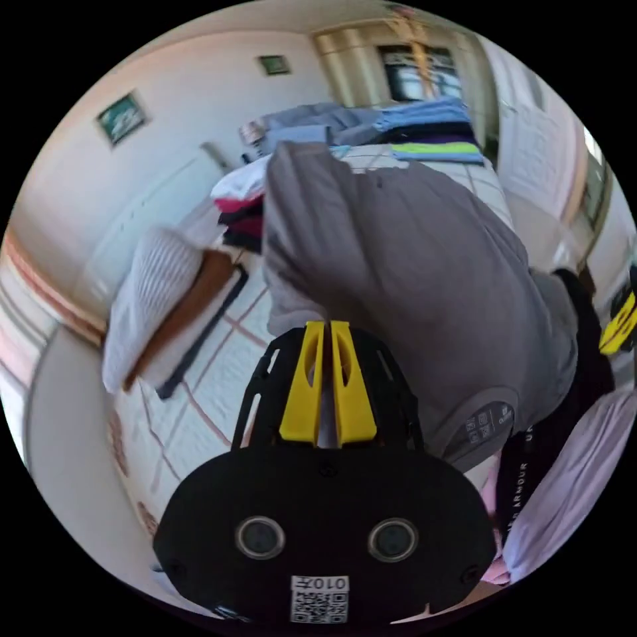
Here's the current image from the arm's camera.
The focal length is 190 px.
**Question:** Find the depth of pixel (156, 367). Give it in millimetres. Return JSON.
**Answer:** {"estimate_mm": 302}

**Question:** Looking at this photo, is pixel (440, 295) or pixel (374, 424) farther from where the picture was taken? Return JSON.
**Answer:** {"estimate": "pixel (440, 295)"}

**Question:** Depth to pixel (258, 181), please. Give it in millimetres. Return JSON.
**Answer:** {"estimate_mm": 340}

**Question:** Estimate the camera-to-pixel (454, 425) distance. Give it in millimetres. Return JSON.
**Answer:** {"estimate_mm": 182}

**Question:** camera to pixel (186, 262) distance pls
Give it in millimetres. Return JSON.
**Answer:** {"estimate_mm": 284}

